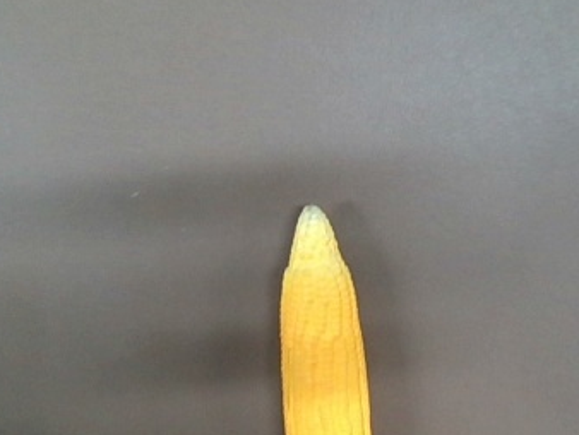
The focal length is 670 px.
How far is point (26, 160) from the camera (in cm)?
37.6
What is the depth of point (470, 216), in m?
0.370
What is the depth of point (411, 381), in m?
0.394
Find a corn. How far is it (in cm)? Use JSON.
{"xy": [328, 382], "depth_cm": 35.2}
